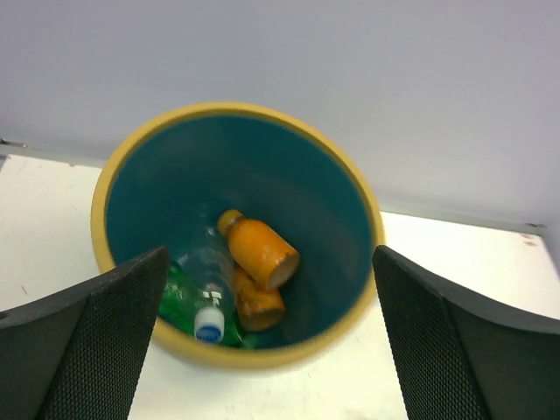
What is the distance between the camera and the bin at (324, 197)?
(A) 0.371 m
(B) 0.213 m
A
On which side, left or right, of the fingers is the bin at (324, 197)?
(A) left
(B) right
B
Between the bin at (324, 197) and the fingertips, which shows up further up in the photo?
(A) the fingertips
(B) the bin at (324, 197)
B
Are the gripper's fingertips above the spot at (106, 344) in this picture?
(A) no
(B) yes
B
